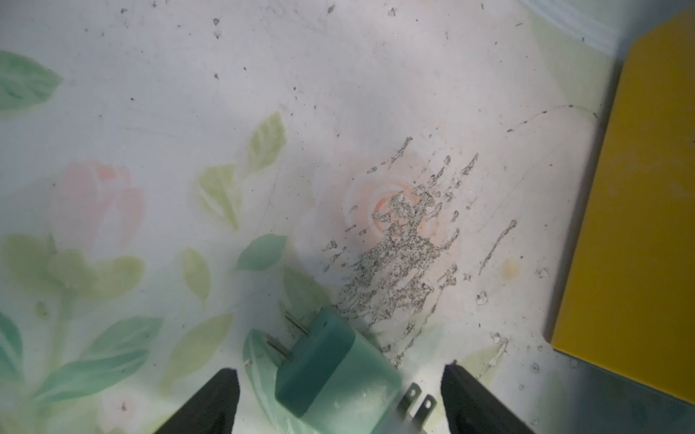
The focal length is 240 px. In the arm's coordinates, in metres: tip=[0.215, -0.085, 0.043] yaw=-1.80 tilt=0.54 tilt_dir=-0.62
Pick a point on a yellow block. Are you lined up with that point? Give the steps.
Yellow block: at (626, 320)
Spot straight below the gripper: (325, 332)
Gap right in the image ≈ 0.149 m
Gap up in the image ≈ 0.007 m
Image right, in the arm's axes = (cos(yaw), sin(yaw)) = (cos(-1.80), sin(-1.80)) = (-0.227, -0.974)
Image up, in the arm's axes = (-sin(yaw), cos(yaw)) = (0.974, -0.227)
Move = gap right · image right + gap up · image up = 0.149 · (-0.227, -0.974) + 0.007 · (0.974, -0.227) = (-0.027, -0.147) m
Target = tip + move = (0.215, -0.085) + (-0.027, -0.147) = (0.188, -0.232) m
Distance to move = √((-0.027)² + (-0.147)²) = 0.149 m
Lined up (within 0.02 m)? 0.149 ≥ 0.02, so no
